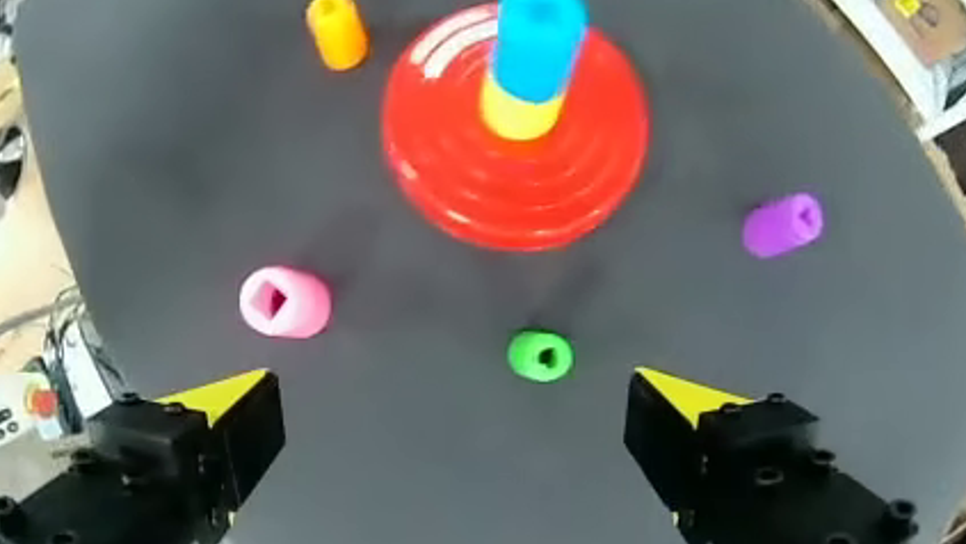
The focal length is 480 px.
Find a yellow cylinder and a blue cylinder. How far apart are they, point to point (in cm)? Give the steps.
Yellow cylinder: at (332, 17), depth ~ 27.7 cm
Blue cylinder: at (540, 12), depth ~ 19.9 cm
Gap across the image ~ 12.2 cm
Depth gap = 27.7 - 19.9 = 7.8 cm
Total distance = sqrt(gap across the image**2 + depth gap**2) = sqrt(12.2**2 + 7.8**2) = 14.5 cm
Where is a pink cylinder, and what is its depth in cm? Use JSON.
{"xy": [293, 316], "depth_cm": 23.0}
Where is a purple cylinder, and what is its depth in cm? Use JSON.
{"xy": [784, 225], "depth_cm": 26.2}
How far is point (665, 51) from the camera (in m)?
0.336
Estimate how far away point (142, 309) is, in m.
0.280
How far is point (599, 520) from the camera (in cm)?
25.2
